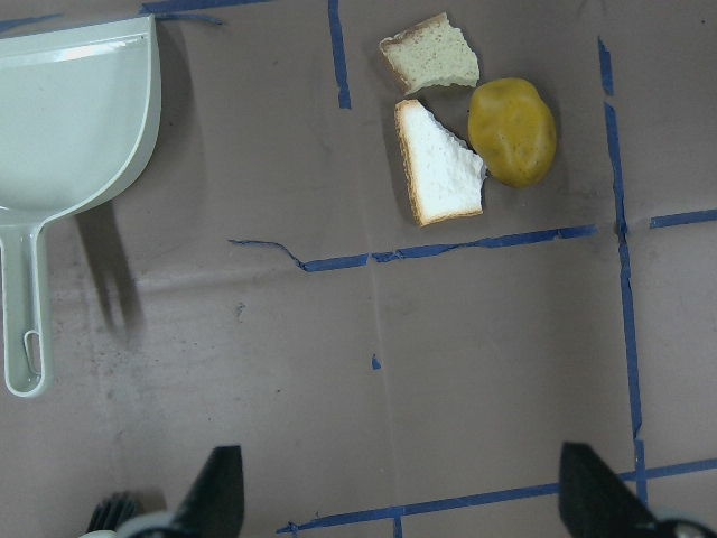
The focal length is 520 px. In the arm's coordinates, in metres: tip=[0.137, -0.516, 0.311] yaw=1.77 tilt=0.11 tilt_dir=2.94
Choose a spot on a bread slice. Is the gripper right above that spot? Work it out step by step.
Bread slice: pixel (444, 173)
Going straight down, the gripper lands at: (360, 330)
Gap right in the picture: about 0.075 m
Gap up in the picture: about 0.138 m
Picture right, in the arm's axes = (cos(yaw), sin(yaw)) = (cos(1.77), sin(1.77)) = (-0.198, 0.980)
Picture up, in the arm's axes = (-sin(yaw), cos(yaw)) = (-0.980, -0.198)
Move = gap right * picture right + gap up * picture up = 0.075 * (-0.198, 0.980) + 0.138 * (-0.980, -0.198) = (-0.150, 0.046) m
Target = tip + move = (0.137, -0.516) + (-0.150, 0.046) = (-0.013, -0.470) m
Distance to move = sqrt((-0.150)^2 + 0.046^2) = 0.157 m
Lined up (within 0.02 m)? 0.157 >= 0.02, so no
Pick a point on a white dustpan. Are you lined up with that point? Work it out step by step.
White dustpan: pixel (81, 100)
Going straight down, the gripper lands at: (360, 330)
Gap right in the picture: about -0.237 m
Gap up in the picture: about 0.208 m
Picture right, in the arm's axes = (cos(yaw), sin(yaw)) = (cos(1.77), sin(1.77)) = (-0.198, 0.980)
Picture up, in the arm's axes = (-sin(yaw), cos(yaw)) = (-0.980, -0.198)
Move = gap right * picture right + gap up * picture up = -0.237 * (-0.198, 0.980) + 0.208 * (-0.980, -0.198) = (-0.157, -0.273) m
Target = tip + move = (0.137, -0.516) + (-0.157, -0.273) = (-0.020, -0.789) m
Distance to move = sqrt((-0.157)^2 + (-0.273)^2) = 0.315 m
Lined up (within 0.02 m)? 0.315 >= 0.02, so no
